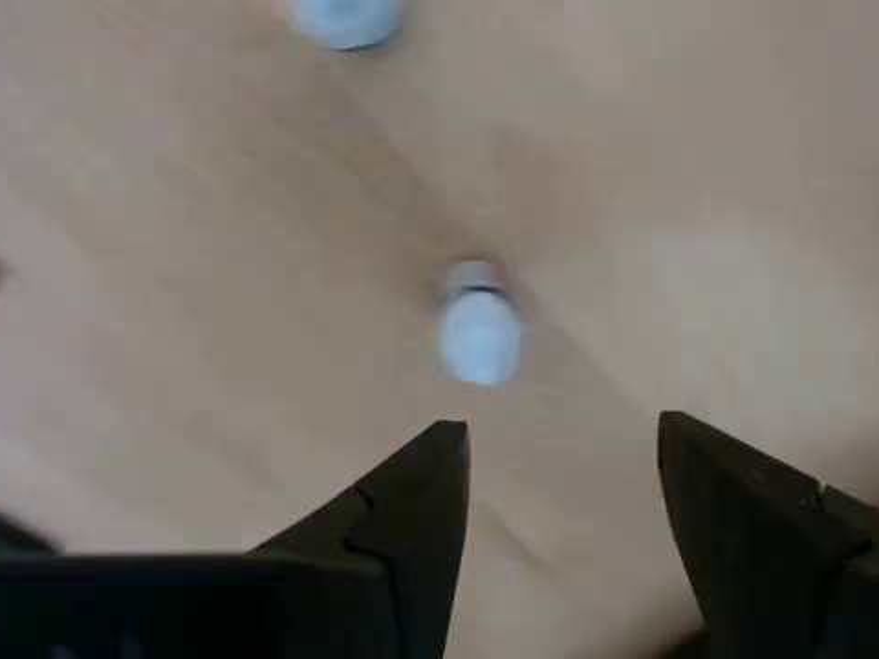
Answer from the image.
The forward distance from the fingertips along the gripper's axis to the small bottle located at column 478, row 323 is 5.1 cm.
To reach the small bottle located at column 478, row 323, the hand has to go left.
